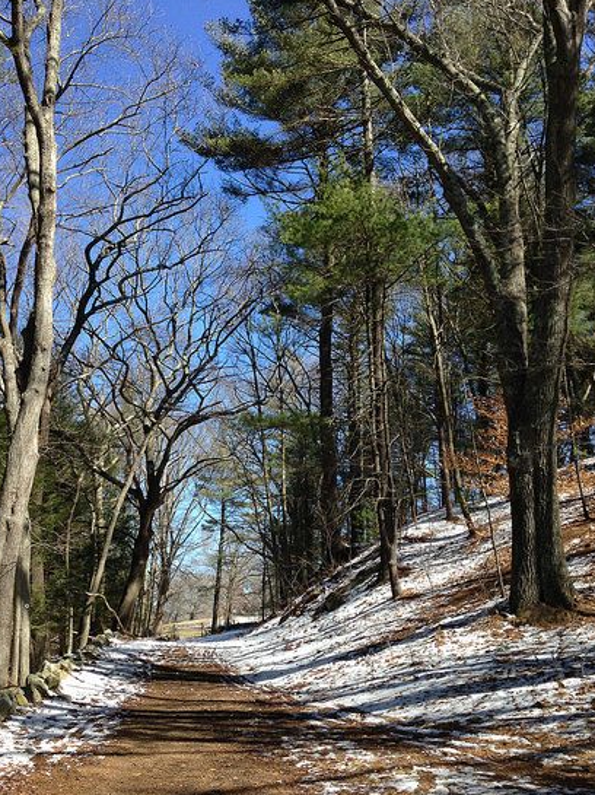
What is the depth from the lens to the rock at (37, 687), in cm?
750.0
